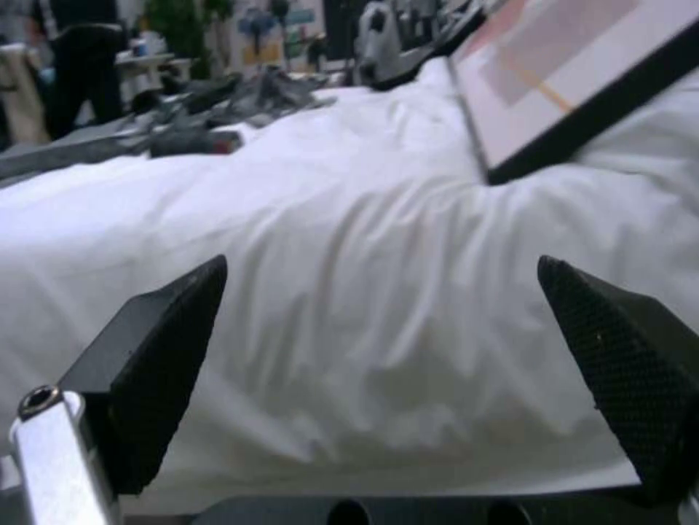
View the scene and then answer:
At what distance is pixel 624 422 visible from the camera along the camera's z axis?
86 millimetres

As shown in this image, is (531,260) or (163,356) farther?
(531,260)

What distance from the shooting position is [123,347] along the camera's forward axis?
0.080 m

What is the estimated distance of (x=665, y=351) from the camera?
7.6 centimetres

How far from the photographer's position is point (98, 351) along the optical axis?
79 millimetres

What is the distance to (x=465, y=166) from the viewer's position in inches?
15.45

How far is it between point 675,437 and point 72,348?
0.413m

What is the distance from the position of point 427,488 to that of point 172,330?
30.0 cm

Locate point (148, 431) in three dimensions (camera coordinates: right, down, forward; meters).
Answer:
(-0.046, 0.029, 0.081)

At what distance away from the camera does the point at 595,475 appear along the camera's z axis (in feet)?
0.975

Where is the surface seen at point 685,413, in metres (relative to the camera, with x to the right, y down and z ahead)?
(0.068, 0.023, 0.070)

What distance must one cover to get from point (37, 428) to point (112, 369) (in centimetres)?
1.4

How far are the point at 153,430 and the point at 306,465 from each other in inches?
10.47

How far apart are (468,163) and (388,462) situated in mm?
254

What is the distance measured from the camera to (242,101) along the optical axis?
92.9cm

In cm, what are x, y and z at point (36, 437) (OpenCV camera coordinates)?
(-5.7, 2.4, 6.4)

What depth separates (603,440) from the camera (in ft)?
0.954

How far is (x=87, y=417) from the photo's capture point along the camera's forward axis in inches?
2.78

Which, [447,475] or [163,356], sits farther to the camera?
[447,475]
